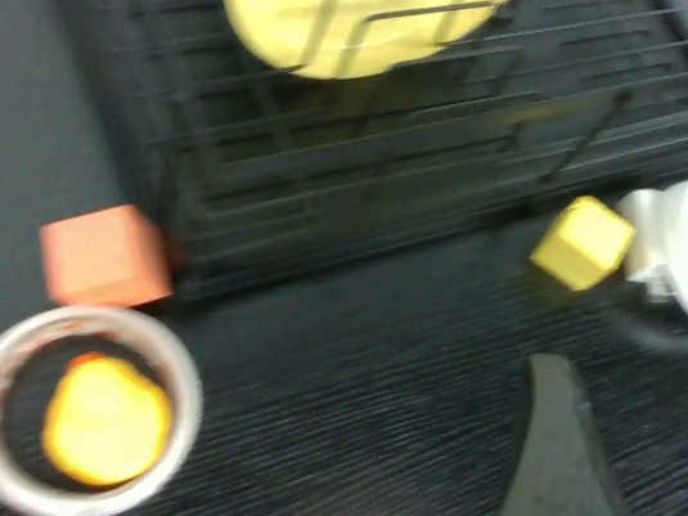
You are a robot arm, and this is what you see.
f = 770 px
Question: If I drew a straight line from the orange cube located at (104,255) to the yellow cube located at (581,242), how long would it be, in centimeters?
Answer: 26.8 centimeters

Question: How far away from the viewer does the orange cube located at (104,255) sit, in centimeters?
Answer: 35.9 centimeters

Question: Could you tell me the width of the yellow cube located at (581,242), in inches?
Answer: 1.8 inches

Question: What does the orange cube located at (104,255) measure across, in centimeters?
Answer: 5.8 centimeters

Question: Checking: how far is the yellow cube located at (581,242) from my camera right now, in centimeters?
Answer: 46.9 centimeters

